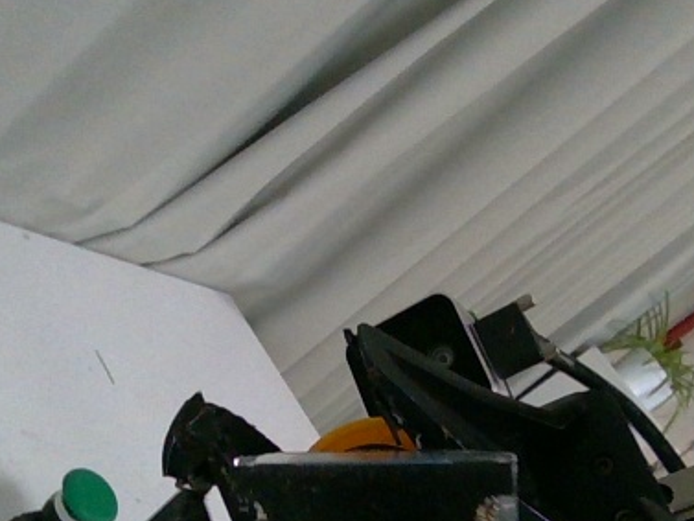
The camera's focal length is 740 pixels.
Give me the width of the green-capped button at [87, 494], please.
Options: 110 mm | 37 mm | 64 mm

37 mm

